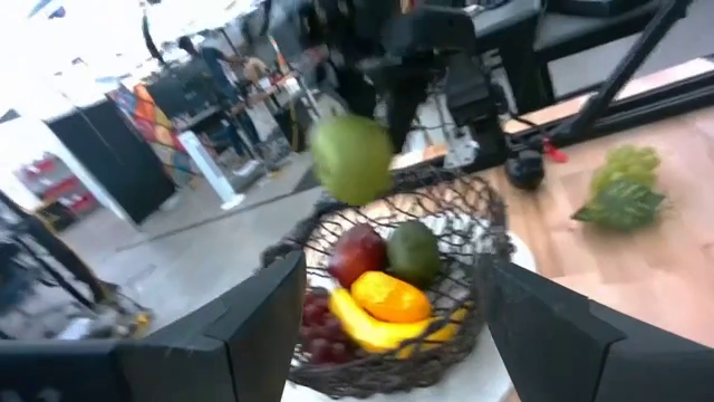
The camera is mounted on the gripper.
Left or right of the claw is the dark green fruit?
right
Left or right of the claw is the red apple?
left
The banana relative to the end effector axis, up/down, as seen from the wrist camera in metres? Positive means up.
-0.187
